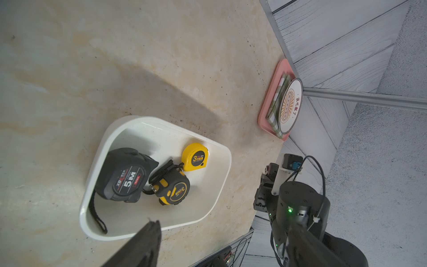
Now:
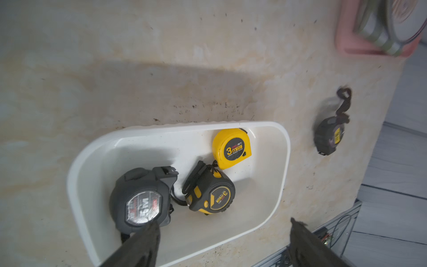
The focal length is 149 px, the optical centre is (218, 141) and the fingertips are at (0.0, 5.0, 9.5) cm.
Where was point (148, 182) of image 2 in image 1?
[140, 160]
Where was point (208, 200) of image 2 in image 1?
[171, 190]
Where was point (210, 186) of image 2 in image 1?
[176, 179]
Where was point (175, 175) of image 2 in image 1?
[157, 162]
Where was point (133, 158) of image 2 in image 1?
[126, 139]
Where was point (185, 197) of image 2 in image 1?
[150, 186]
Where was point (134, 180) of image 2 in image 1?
[132, 155]
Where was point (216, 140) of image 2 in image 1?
[188, 148]
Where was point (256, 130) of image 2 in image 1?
[213, 150]
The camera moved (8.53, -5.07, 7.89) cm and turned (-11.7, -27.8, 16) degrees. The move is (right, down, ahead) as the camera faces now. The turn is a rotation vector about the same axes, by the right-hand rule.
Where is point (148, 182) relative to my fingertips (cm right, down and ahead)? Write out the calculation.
Match in image 1: (140, 160)
Lens distortion: small
With the camera's turn undone = (140, 160) rotated by (11.7, 27.8, -16) degrees = (221, 138)
Disparity in x = 221 − 148 = 73 px
Pixels from centre = 221 − 218 = 3 px
Depth = (focal length × move right − pixels from centre × move ahead) / disparity = (149 × 8.53 − 3 × 7.89) / 73 = (1270.97 − 23.67) / 73 = 1247.3 / 73 = 17.1 cm
Right of the camera ≈ -8.1 cm
Down from the camera ≈ 4.4 cm
From the fingertips = (right, down, depth) − fingertips = (-8.1, 4.4, 17.1) − (0.0, 5.0, 9.5) = (-8.1, -0.6, 7.6) cm
Is that point where the fingertips would close? no
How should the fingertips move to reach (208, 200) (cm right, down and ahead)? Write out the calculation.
Match in image 1: (171, 190)
Lens distortion: small
With the camera's turn undone = (171, 190) rotated by (11.7, 27.8, -16) degrees = (255, 158)
Disparity in x = 255 − 208 = 47 px
Pixels from centre = 255 − 218 = 37 px
Depth = (focal length × move right − pixels from centre × move ahead) / disparity = (149 × 8.53 − 37 × 7.89) / 47 = (1270.97 − 291.93) / 47 = 979.04 / 47 = 20.8 cm
Right of the camera ≈ -1.4 cm
Down from the camera ≈ 7.7 cm
From the fingertips = (right, down, depth) − fingertips = (-1.4, 7.7, 20.8) − (0.0, 5.0, 9.5) = (-1.4, 2.7, 11.3) cm
Is that point where the fingertips would close? no
